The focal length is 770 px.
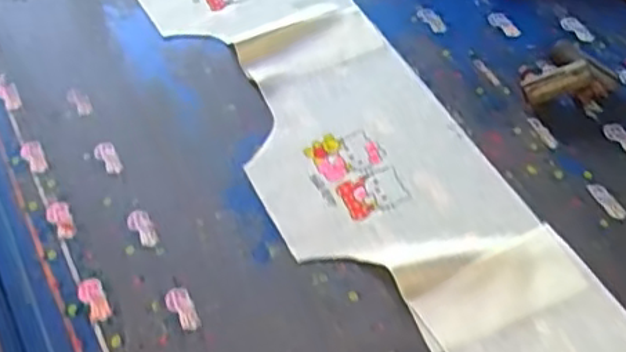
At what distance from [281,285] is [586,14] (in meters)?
0.380

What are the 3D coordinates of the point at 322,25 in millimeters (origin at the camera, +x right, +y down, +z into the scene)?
(9, -134, 679)

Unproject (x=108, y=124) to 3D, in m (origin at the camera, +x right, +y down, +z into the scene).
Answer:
(-0.165, -0.041, 0.625)

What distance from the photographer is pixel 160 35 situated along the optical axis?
26.78 inches

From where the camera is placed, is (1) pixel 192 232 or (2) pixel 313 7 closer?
(1) pixel 192 232

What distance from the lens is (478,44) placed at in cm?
66.2

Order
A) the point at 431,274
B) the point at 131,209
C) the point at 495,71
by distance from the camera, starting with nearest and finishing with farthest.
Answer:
the point at 431,274
the point at 131,209
the point at 495,71

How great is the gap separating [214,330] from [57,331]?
0.358 feet

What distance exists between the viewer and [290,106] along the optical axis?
24.45 inches

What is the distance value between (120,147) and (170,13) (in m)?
0.157

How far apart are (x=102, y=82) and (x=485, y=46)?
1.081ft

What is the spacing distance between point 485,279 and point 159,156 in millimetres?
266

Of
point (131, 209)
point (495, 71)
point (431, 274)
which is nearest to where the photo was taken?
point (431, 274)

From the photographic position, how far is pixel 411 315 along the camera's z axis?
0.504 metres

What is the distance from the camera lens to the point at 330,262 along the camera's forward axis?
536 mm

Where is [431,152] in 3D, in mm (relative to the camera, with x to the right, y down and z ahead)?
(91, -18, 586)

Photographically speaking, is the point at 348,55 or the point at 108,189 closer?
the point at 108,189

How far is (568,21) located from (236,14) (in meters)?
0.296

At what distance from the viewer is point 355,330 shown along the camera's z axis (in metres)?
0.503

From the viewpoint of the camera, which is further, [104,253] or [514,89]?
[514,89]

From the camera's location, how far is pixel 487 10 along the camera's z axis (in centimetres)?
69.7

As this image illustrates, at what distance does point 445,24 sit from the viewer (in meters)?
0.687

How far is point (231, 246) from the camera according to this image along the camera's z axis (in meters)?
0.553
